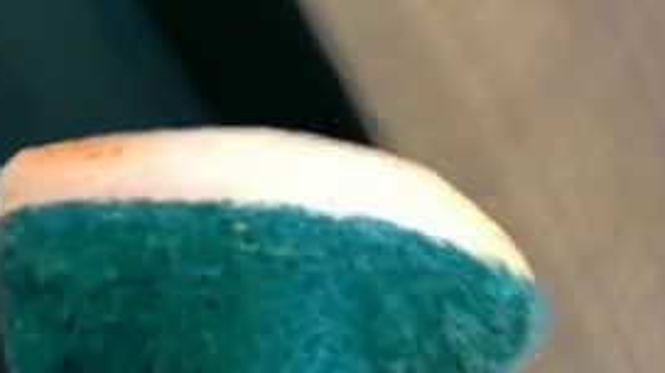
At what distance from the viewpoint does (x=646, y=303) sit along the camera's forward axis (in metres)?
0.324

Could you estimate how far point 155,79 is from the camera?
185 mm

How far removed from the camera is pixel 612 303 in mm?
309

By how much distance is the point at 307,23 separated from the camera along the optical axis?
0.541 feet

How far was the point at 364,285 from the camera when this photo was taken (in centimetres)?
7.6

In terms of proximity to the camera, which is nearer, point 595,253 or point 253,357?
point 253,357

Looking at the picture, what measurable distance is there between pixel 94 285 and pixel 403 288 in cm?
2.9

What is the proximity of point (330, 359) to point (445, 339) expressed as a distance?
0.041ft

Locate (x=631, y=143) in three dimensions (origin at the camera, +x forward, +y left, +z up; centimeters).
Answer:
(32.3, -11.2, 1.6)

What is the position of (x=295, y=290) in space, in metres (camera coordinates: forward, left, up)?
(0.073, 0.004, -0.010)

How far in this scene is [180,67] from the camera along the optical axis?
0.618 ft

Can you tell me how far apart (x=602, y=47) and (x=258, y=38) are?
0.600 feet

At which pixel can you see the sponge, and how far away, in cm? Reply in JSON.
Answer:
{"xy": [246, 369], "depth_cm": 7.2}

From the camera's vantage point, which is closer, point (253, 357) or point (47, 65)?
point (253, 357)

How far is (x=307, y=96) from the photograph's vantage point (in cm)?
17.3

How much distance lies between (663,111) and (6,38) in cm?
26.6

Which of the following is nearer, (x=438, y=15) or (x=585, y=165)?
(x=438, y=15)

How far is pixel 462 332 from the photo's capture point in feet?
0.265
